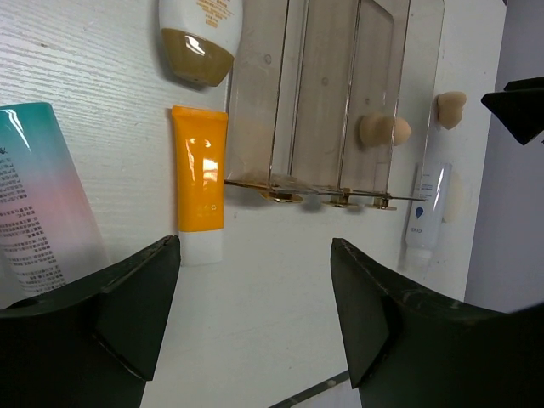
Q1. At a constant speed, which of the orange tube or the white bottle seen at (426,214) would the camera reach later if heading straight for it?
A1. the white bottle

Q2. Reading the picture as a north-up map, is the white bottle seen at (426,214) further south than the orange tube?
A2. yes

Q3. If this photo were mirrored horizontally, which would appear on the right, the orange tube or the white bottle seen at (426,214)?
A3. the orange tube

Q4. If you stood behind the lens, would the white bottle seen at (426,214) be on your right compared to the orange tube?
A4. yes

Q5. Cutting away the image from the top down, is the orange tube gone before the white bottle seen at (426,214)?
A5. yes

